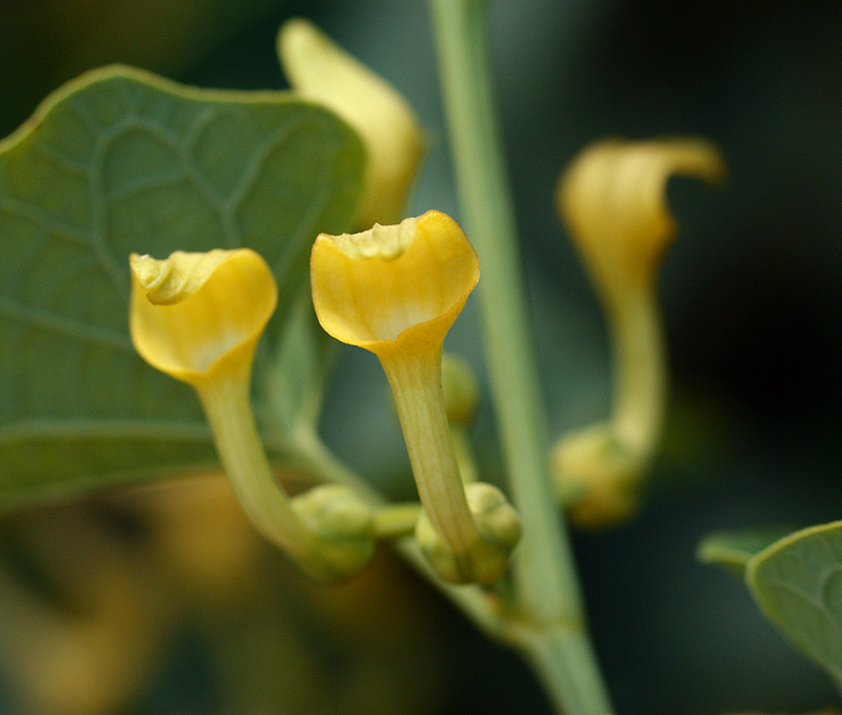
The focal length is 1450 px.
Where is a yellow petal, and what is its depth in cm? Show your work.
Position in the image: (360, 113)
Endpoints: (297, 20), (408, 191)
Apparent span = sqrt((408 - 297)^2 + (191 - 20)^2) = 204 px
Actual span ≈ 1.5 cm
Distance = focal length * actual span / apparent span = 1450 * 1.5 / 204 = 10.7 cm
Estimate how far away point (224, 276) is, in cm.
8.2
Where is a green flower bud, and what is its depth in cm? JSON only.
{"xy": [484, 548], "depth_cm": 8.6}
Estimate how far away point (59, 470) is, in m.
0.107
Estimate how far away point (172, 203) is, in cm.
10.1
